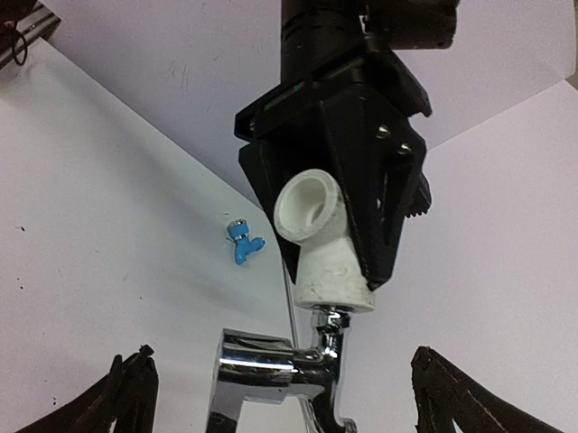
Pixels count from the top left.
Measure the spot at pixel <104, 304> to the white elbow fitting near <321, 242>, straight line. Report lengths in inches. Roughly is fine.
12 in

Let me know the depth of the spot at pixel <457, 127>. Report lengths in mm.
672 mm

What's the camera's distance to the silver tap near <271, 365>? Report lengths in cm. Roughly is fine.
11 cm

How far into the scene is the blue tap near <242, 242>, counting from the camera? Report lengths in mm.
613 mm

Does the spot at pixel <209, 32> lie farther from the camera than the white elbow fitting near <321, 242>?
yes

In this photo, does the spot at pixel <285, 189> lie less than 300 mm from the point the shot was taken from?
yes

